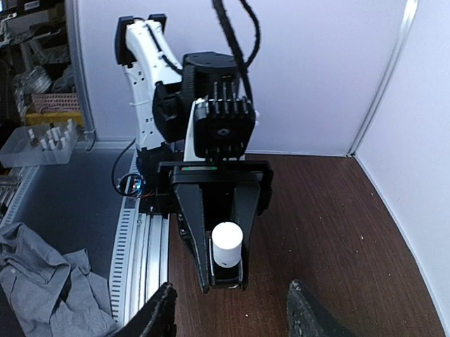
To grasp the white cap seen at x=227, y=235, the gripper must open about 14 millimetres.
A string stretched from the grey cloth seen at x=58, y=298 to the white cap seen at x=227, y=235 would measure 443 millimetres.
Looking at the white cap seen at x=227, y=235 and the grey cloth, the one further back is the grey cloth.
